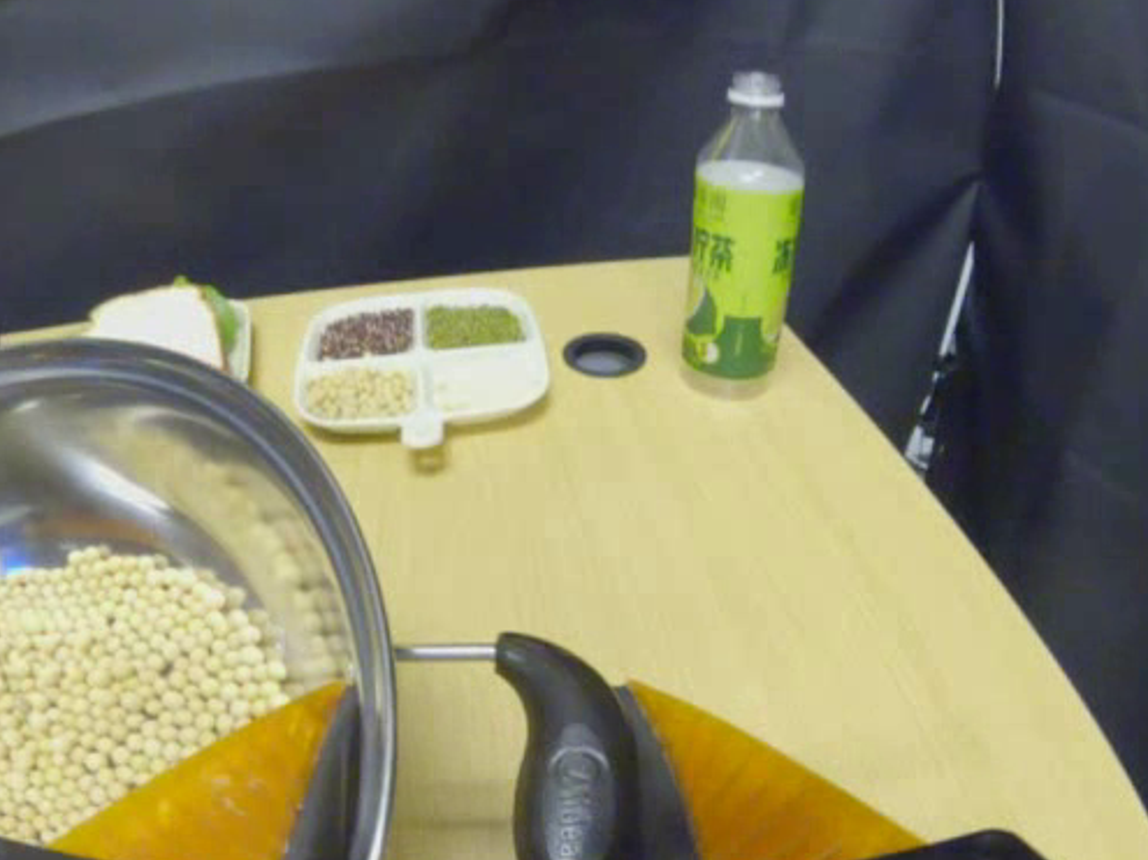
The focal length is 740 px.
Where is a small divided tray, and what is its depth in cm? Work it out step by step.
Location: (404, 385)
Opposite edges: (295, 386), (546, 355)
Apparent size = sqrt((546 - 295)^2 + (386 - 355)^2) = 253 px
Actual size: about 15.9 cm
Depth = focal length * actual size / apparent size = 740 * 15.9 / 253 = 46.5 cm
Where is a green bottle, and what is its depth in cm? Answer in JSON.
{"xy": [743, 223], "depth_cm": 37.0}
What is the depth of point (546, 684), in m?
0.123
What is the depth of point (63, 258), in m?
0.655
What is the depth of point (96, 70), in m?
0.557
